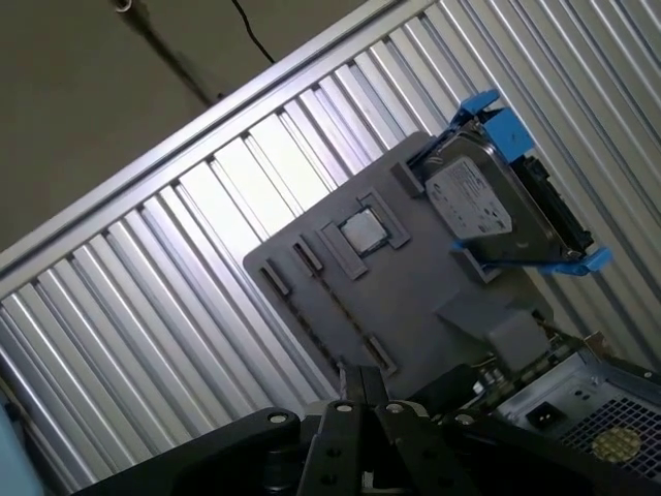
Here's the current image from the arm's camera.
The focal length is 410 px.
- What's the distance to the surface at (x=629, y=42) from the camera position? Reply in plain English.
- Roughly 372 millimetres.
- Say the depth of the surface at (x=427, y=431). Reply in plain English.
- 97 millimetres from the camera.
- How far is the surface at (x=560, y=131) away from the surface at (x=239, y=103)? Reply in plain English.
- roughly 299 millimetres
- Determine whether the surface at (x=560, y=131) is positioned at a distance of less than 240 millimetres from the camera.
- no
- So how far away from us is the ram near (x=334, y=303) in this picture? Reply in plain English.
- It's 368 millimetres away.
